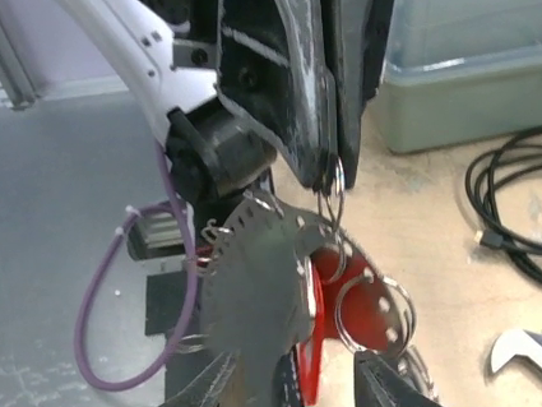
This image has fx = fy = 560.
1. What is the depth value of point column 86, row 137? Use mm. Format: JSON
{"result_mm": 683}
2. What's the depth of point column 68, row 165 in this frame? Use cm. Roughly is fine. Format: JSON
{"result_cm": 65}
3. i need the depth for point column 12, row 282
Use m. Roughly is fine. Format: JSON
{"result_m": 0.54}
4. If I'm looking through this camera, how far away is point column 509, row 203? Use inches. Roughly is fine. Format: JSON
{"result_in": 22}
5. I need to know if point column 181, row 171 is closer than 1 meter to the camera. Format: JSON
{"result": true}
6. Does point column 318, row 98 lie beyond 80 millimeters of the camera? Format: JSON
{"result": true}
